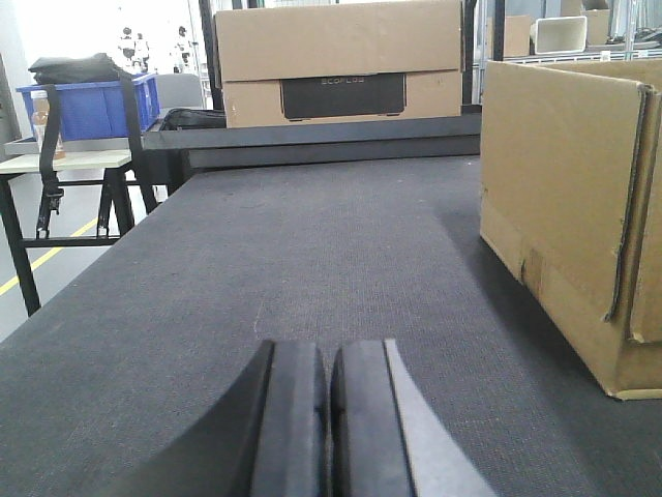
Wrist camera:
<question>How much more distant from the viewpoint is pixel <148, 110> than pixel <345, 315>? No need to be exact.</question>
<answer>45 inches</answer>
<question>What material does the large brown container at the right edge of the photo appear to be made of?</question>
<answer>Corrugated cardboard</answer>
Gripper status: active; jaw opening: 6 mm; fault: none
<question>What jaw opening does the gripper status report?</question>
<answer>The reported jaw opening is 6 mm.</answer>
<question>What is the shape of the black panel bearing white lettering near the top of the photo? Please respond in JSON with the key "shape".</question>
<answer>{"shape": "rectangular"}</answer>
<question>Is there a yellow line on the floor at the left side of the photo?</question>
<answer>Yes, a yellow line is visible on the floor at the left.</answer>
